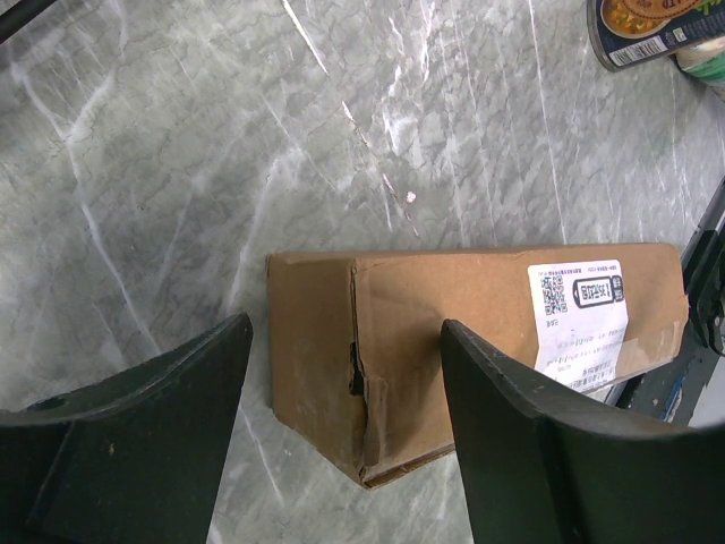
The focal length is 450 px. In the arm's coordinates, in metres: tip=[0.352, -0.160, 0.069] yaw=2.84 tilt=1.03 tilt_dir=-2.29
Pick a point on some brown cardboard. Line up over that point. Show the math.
Brown cardboard: at (364, 314)
Where the gripper would land: (343, 327)
Error right in the image ≈ -0.001 m
Error up in the image ≈ 0.005 m
Image right, in the arm's axes = (cos(yaw), sin(yaw)) = (cos(2.84), sin(2.84)) = (-0.955, 0.297)
Image up, in the arm's axes = (-sin(yaw), cos(yaw)) = (-0.297, -0.955)
Move = error right × image right + error up × image up = -0.001 × (-0.955, 0.297) + 0.005 × (-0.297, -0.955) = (-0.001, -0.005) m
Goal = tip + move = (0.352, -0.160) + (-0.001, -0.005) = (0.351, -0.165) m
Length of the move = √((-0.001)² + (-0.005)²) = 0.005 m
Already lined up (within 0.02 m)? 0.005 < 0.02, so yes
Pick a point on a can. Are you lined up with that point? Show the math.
Can: at (632, 33)
Where the gripper would land: (343, 327)
Error right in the image ≈ 0.262 m
Error up in the image ≈ 0.201 m
Image right, in the arm's axes = (cos(yaw), sin(yaw)) = (cos(2.84), sin(2.84)) = (-0.955, 0.297)
Image up, in the arm's axes = (-sin(yaw), cos(yaw)) = (-0.297, -0.955)
Move = error right × image right + error up × image up = 0.262 × (-0.955, 0.297) + 0.201 × (-0.297, -0.955) = (-0.310, -0.114) m
Goal = tip + move = (0.352, -0.160) + (-0.310, -0.114) = (0.042, -0.274) m
Length of the move = √((-0.310)² + (-0.114)²) = 0.330 m
Lined up (within 0.02 m)? 0.330 ≥ 0.02, so no
